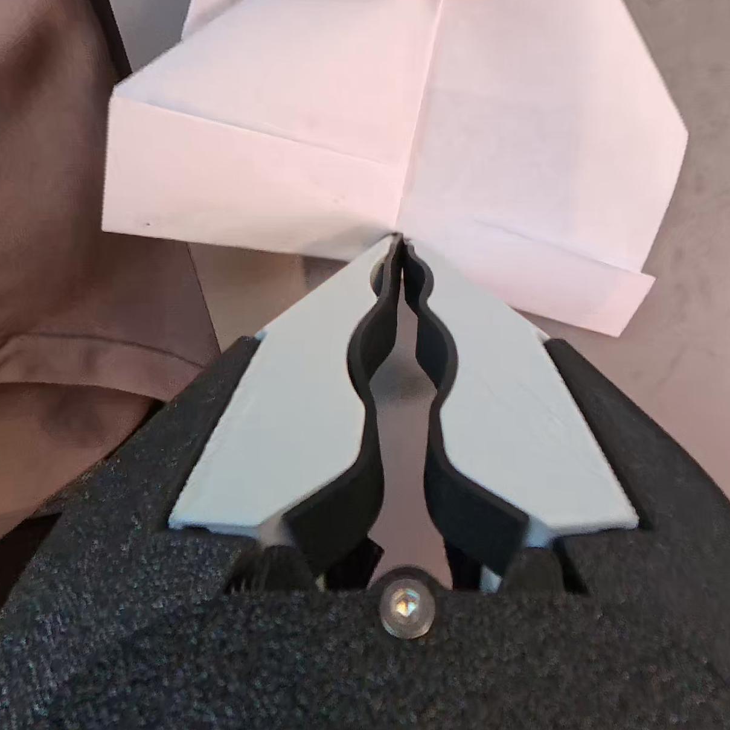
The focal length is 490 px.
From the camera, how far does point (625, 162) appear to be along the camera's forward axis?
0.427ft

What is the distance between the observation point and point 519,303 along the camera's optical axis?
0.495 feet

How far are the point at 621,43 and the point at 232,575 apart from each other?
0.154 metres

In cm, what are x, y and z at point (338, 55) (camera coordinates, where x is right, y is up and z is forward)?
(-0.7, 9.0, 12.9)

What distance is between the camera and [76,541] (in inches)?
2.73

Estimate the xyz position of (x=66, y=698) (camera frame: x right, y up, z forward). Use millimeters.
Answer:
(-27, -30, 53)

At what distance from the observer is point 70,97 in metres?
0.164

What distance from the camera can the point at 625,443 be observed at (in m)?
0.074

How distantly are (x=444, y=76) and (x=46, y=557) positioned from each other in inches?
5.42

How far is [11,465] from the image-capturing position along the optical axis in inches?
8.96

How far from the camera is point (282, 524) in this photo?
0.069 meters

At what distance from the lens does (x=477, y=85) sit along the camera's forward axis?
0.128m

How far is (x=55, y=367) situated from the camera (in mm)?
202

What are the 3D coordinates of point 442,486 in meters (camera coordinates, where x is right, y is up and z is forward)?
(0.012, -0.017, 0.075)

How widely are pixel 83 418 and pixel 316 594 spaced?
20.7 cm
